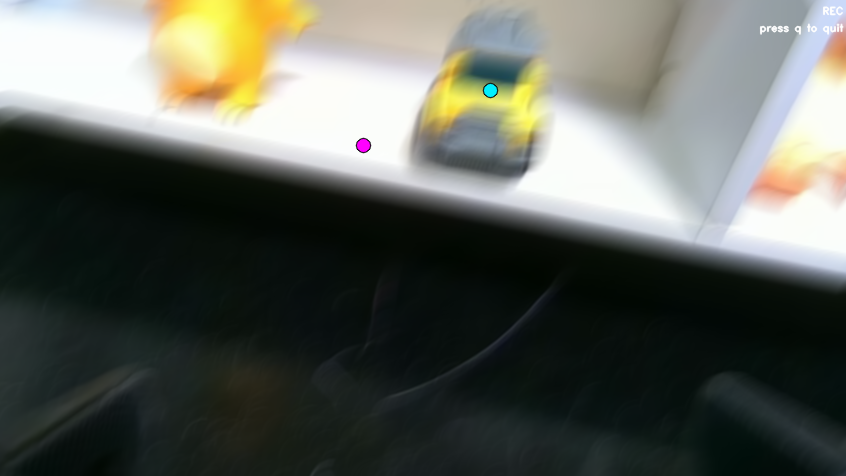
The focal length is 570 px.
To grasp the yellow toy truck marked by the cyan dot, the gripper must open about 5.4 centimeters.
